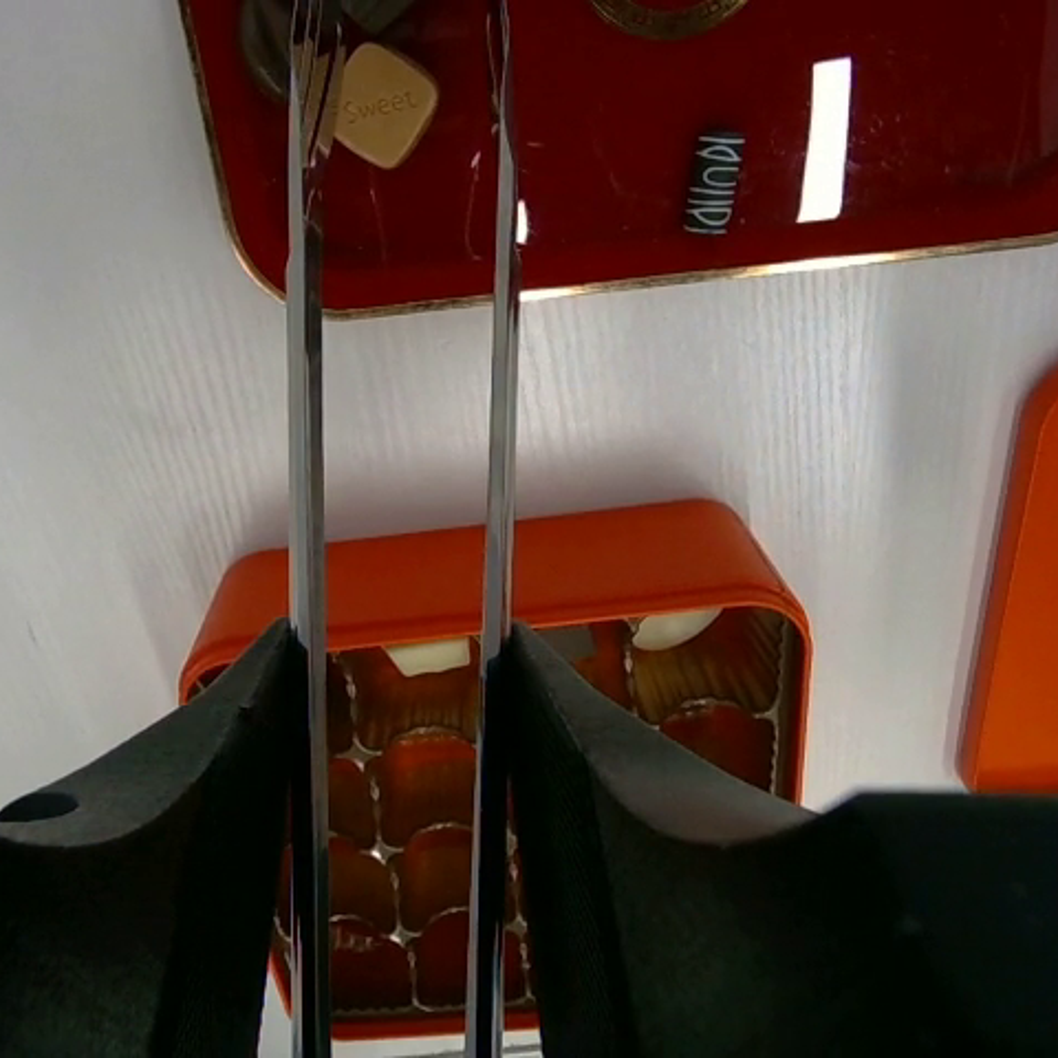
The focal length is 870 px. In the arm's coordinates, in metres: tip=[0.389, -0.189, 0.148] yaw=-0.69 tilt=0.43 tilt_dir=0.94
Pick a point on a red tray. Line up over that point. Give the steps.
Red tray: at (986, 100)
Going straight down, the gripper lands at: (415, 409)
Offset right in the picture ≈ 0.148 m
Offset up in the picture ≈ 0.087 m
Picture right, in the arm's axes = (cos(yaw), sin(yaw)) = (cos(-0.69), sin(-0.69)) = (0.771, -0.637)
Picture up, in the arm's axes = (-sin(yaw), cos(yaw)) = (0.637, 0.771)
Move = offset right × picture right + offset up × picture up = 0.148 × (0.771, -0.637) + 0.087 × (0.637, 0.771) = (0.170, -0.027) m
New position = tip + move = (0.389, -0.189) + (0.170, -0.027) = (0.559, -0.216) m
Distance to move = √(0.170² + (-0.027)²) = 0.172 m
Lined up to begin with (within 0.02 m)? 0.172 ≥ 0.02, so no
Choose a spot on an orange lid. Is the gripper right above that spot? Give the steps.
Orange lid: at (1045, 695)
Going straight down, the gripper lands at: (415, 409)
Offset right in the picture ≈ 0.232 m
Offset up in the picture ≈ -0.107 m
Picture right, in the arm's axes = (cos(yaw), sin(yaw)) = (cos(-0.69), sin(-0.69)) = (0.771, -0.637)
Picture up, in the arm's axes = (-sin(yaw), cos(yaw)) = (0.637, 0.771)
Move = offset right × picture right + offset up × picture up = 0.232 × (0.771, -0.637) + (-0.107) × (0.637, 0.771) = (0.111, -0.230) m
New position = tip + move = (0.389, -0.189) + (0.111, -0.230) = (0.500, -0.419) m
Distance to move = √(0.111² + (-0.230)²) = 0.255 m
Lined up (within 0.02 m)? 0.255 ≥ 0.02, so no
